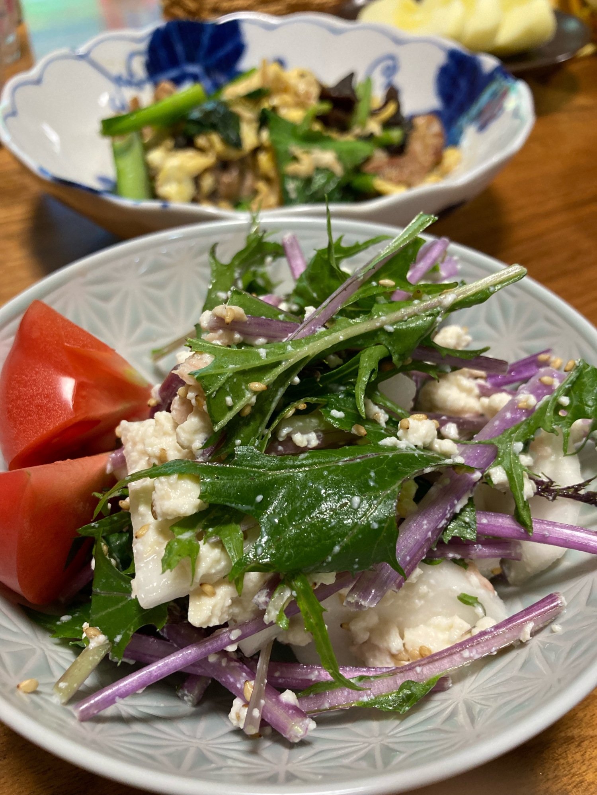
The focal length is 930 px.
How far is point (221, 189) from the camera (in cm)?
45.5
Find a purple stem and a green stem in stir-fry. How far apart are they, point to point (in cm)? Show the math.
Purple stem: at (189, 656), depth ≈ 24.2 cm
Green stem in stir-fry: at (130, 167), depth ≈ 44.1 cm
Offset in the image plane ≈ 18.3 cm
Depth offset = 44.1 - 24.2 = 19.9 cm
Distance = √(offset in the image plane² + depth offset²) = √(18.3² + 19.9²) = 27.0 cm
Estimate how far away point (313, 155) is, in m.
0.438
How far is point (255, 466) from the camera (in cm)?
23.4
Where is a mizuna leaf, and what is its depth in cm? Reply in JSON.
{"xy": [312, 503], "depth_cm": 23.0}
